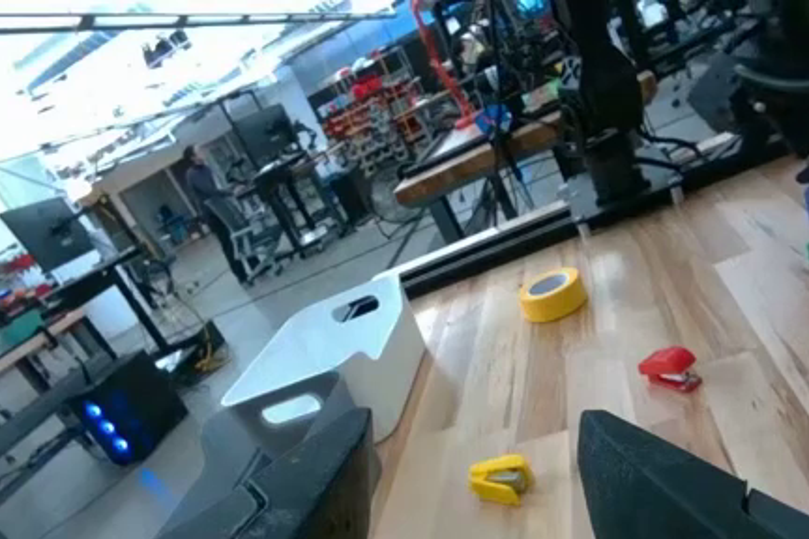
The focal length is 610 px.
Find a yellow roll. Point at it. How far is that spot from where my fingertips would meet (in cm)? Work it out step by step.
Where the fingertips would meet: at (487, 449), depth ≈ 11.0 cm
Yellow roll: at (549, 292), depth ≈ 56.9 cm
Forward = object depth - fingertip depth = 56.9 - 11.0 = 45.9 cm
Right of the fingertips ≈ 10.0 cm
Down from the fingertips ≈ -6.6 cm
Total distance = √(forward² + right² + down²) = √(45.9² + 10.0² + (-6.6)²) = 47.4 cm
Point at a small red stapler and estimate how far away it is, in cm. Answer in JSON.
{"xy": [665, 365], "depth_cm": 40.2}
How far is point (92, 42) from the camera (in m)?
4.484
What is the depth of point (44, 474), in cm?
391.1
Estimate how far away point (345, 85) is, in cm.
494.0
